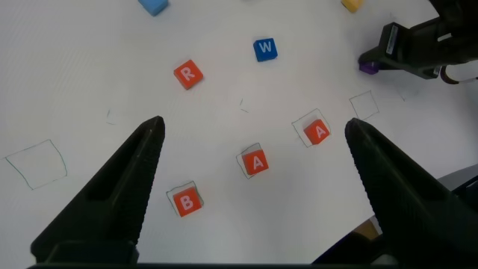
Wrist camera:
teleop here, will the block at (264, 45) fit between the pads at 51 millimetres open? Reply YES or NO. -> YES
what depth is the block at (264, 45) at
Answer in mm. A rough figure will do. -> 369
